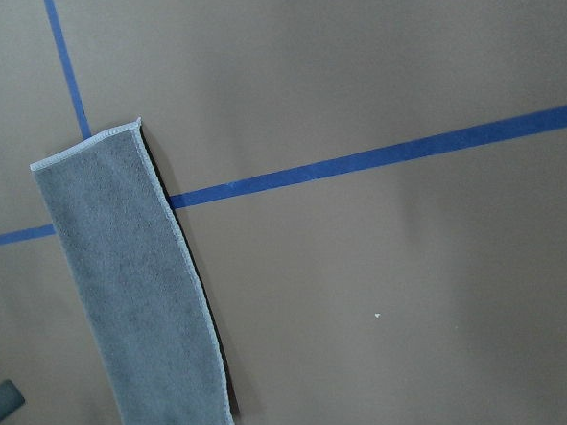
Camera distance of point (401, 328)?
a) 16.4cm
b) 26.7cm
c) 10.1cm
b) 26.7cm
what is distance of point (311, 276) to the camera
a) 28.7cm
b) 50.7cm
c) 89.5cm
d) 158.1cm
a) 28.7cm
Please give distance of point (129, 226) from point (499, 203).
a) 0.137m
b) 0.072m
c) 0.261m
c) 0.261m
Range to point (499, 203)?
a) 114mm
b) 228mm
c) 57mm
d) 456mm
b) 228mm
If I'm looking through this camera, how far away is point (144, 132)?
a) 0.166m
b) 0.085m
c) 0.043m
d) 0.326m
d) 0.326m
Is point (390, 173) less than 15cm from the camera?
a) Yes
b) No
b) No
